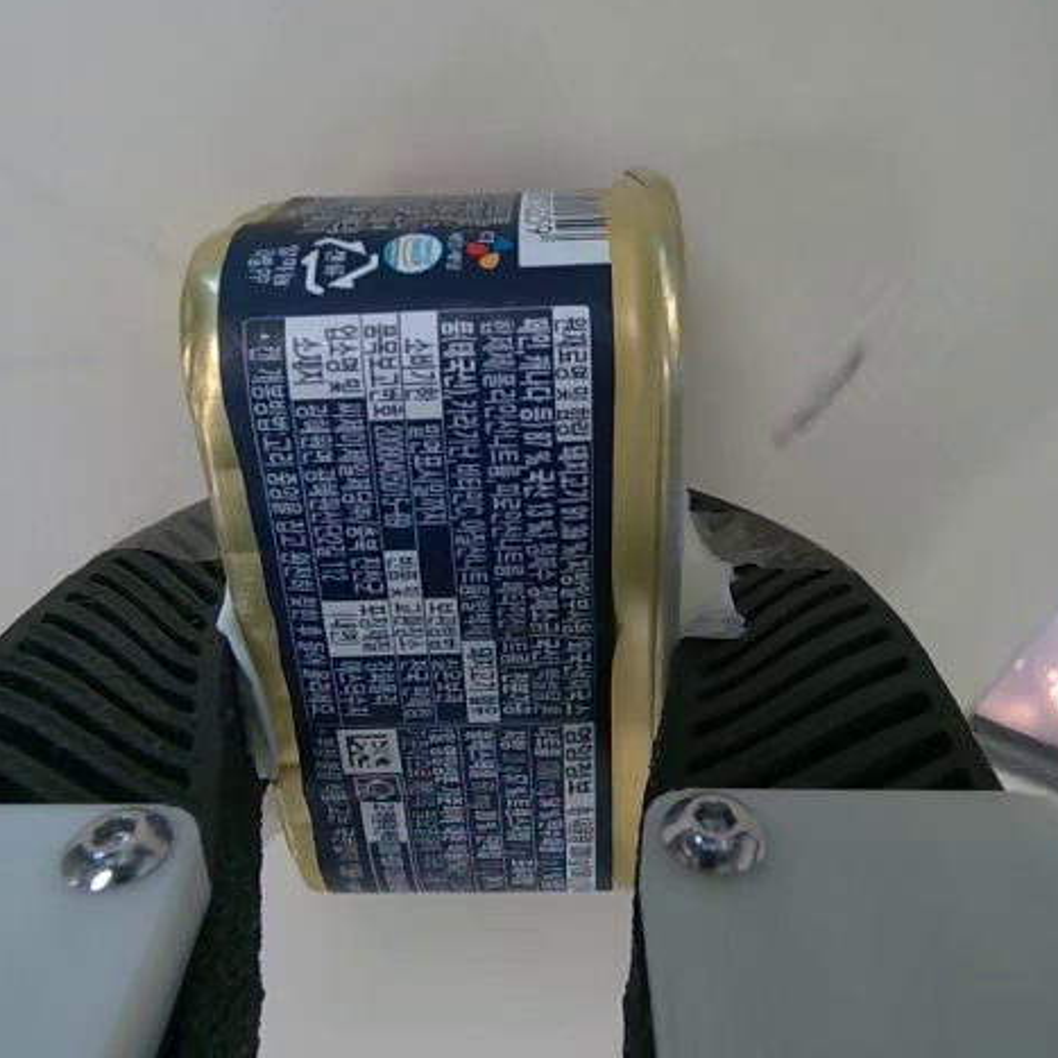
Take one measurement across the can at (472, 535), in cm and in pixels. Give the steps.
Physical size ~ 4.5 cm
Edge pixels: (219, 540), (679, 532)
Size in the image = sqrt((679 - 219)**2 + (540 - 532)**2) = 460 px
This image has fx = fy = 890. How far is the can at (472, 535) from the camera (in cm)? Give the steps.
Distance from the camera = focal length * physical size / size in the image = 890 * 4.5 / 460 = 8.7 cm
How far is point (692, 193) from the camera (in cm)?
14.2
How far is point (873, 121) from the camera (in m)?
0.14
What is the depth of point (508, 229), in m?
0.08
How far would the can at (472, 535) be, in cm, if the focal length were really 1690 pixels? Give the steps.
Distance from the camera = focal length * physical size / size in the image = 1690 * 4.5 / 460 = 16.5 cm
